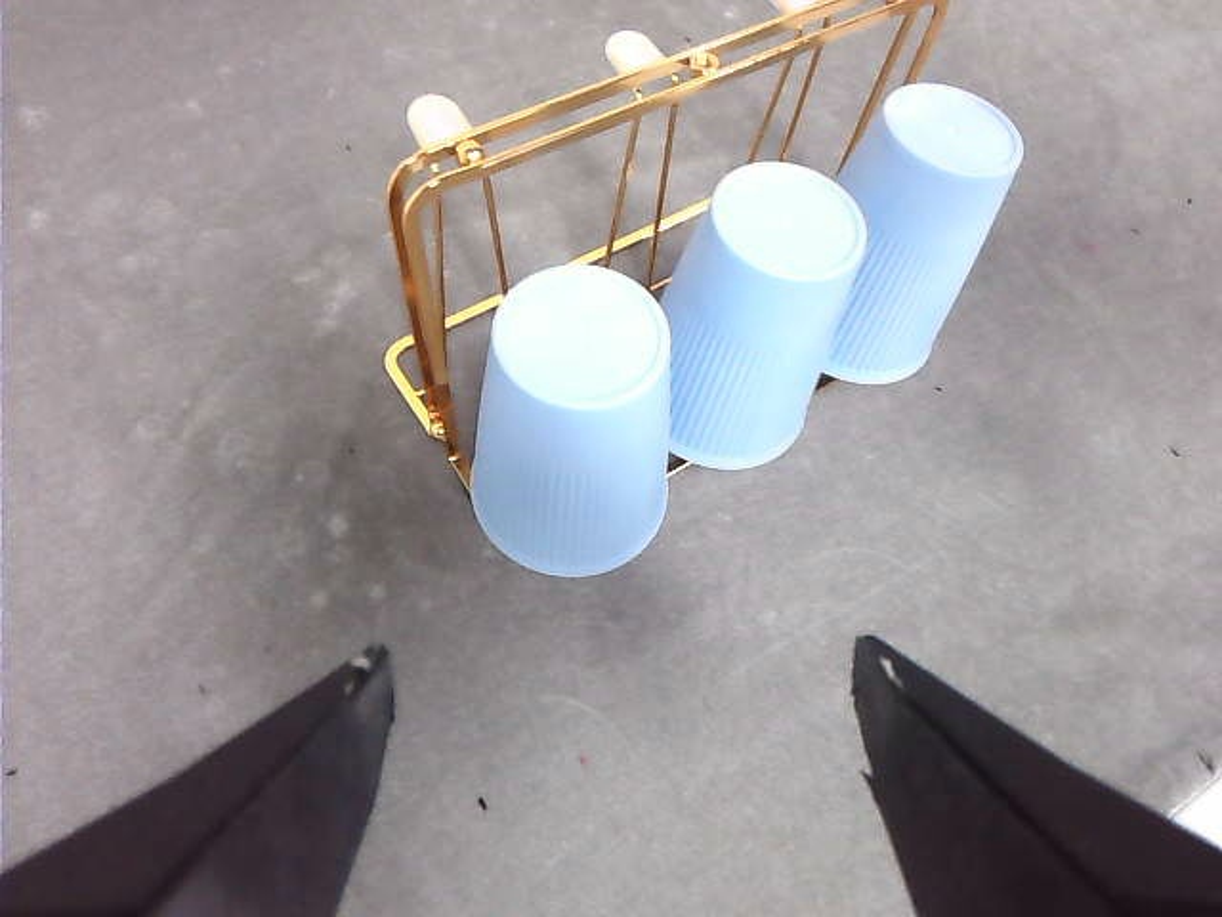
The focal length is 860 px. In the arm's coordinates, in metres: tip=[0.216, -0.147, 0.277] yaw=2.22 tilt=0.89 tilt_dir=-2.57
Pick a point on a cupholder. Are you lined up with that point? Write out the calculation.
Cupholder: at (428, 289)
Spot straight below the gripper: (573, 859)
Offset right in the image ≈ -0.059 m
Offset up in the image ≈ 0.168 m
Image right, in the arm's axes = (cos(yaw), sin(yaw)) = (cos(2.22), sin(2.22)) = (-0.605, 0.797)
Image up, in the arm's axes = (-sin(yaw), cos(yaw)) = (-0.797, -0.605)
Move = offset right × image right + offset up × image up = -0.059 × (-0.605, 0.797) + 0.168 × (-0.797, -0.605) = (-0.098, -0.149) m
Target = tip + move = (0.216, -0.147) + (-0.098, -0.149) = (0.118, -0.296) m
Distance to move = √((-0.098)² + (-0.149)²) = 0.178 m
Lined up (within 0.02 m)? 0.178 ≥ 0.02, so no
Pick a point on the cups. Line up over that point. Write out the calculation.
Cups: at (569, 442)
Spot straight below the gripper: (573, 859)
Offset right in the image ≈ -0.009 m
Offset up in the image ≈ 0.094 m
Image right, in the arm's axes = (cos(yaw), sin(yaw)) = (cos(2.22), sin(2.22)) = (-0.605, 0.797)
Image up, in the arm's axes = (-sin(yaw), cos(yaw)) = (-0.797, -0.605)
Move = offset right × image right + offset up × image up = -0.009 × (-0.605, 0.797) + 0.094 × (-0.797, -0.605) = (-0.069, -0.064) m
Target = tip + move = (0.216, -0.147) + (-0.069, -0.064) = (0.147, -0.211) m
Distance to move = √((-0.069)² + (-0.064)²) = 0.094 m
Lined up before the move (within 0.02 m)? 0.094 ≥ 0.02, so no
